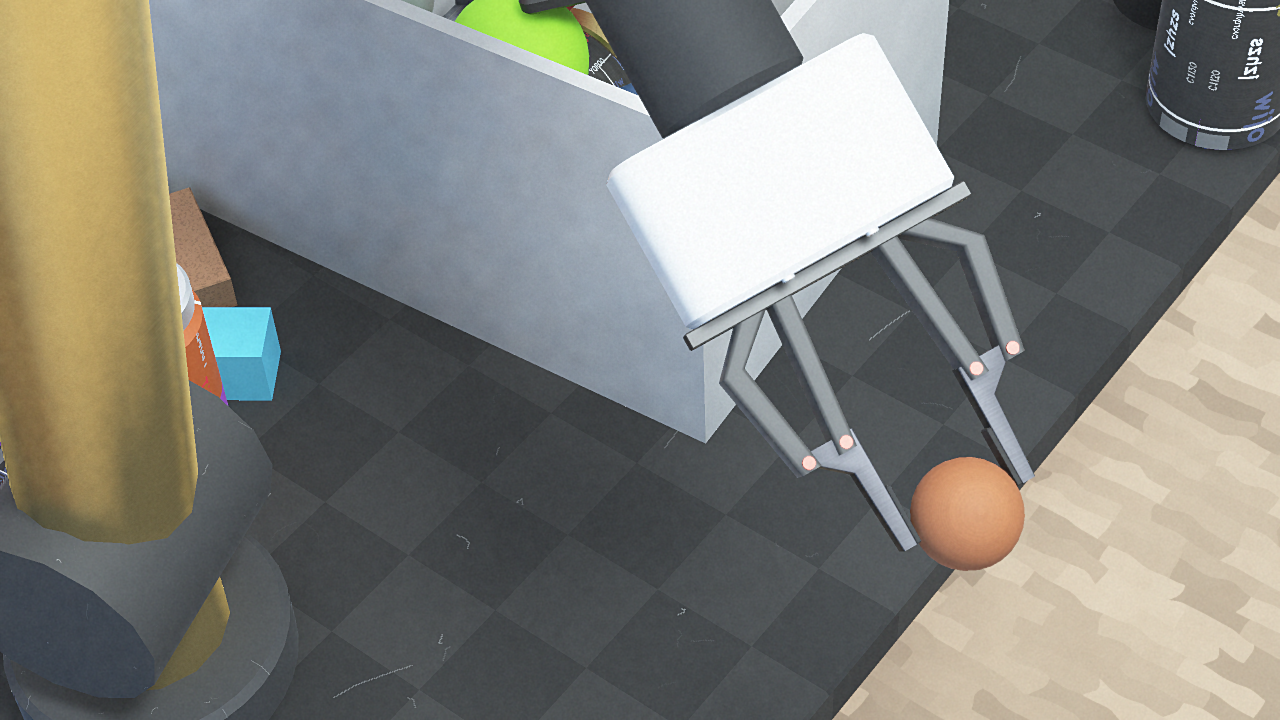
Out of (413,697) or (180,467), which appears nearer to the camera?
(180,467)

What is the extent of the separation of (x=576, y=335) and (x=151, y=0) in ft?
0.934

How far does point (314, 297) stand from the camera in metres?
1.271

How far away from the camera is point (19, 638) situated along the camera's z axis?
1018 millimetres

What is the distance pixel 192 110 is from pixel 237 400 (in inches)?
6.44

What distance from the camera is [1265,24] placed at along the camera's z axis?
124.2cm

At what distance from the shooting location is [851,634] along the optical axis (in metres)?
1.110

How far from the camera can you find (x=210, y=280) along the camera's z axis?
49.22 inches

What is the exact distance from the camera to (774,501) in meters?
1.165

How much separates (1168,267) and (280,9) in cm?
50.2

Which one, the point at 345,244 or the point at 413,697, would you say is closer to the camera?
the point at 413,697

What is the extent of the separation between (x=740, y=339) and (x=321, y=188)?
0.494 m

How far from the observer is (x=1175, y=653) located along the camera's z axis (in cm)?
210.1

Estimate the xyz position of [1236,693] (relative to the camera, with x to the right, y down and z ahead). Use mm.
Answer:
(541, 302, 2071)

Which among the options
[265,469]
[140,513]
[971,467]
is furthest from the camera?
[265,469]

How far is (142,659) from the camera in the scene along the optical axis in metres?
0.989

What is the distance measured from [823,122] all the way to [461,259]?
44.2 centimetres

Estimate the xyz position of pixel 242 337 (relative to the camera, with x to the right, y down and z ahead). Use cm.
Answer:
(-21.0, -1.2, 120.5)

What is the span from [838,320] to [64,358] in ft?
1.632

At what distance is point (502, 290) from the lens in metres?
1.201

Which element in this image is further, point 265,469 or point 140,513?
point 265,469

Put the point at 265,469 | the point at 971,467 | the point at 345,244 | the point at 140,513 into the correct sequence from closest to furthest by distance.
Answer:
the point at 971,467 < the point at 140,513 < the point at 265,469 < the point at 345,244

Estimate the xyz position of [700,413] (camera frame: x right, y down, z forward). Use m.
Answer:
(0.031, 0.028, 1.176)
